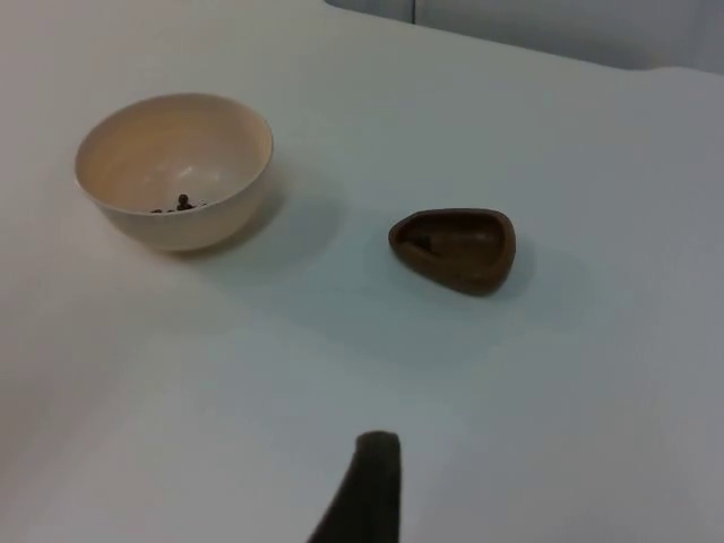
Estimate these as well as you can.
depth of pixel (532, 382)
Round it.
45 centimeters
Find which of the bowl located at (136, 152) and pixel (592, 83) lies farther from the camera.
pixel (592, 83)
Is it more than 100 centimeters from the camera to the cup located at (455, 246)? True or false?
false
